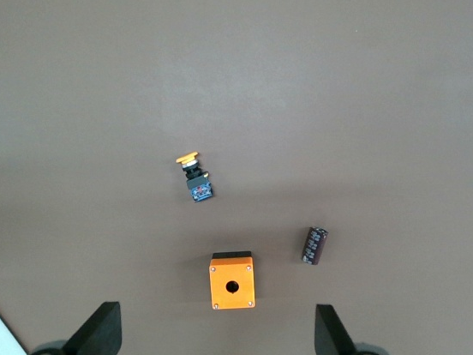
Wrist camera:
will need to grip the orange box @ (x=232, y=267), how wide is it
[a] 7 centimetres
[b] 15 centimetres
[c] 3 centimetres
a
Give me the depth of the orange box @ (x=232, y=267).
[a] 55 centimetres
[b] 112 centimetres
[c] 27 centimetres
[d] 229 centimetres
a
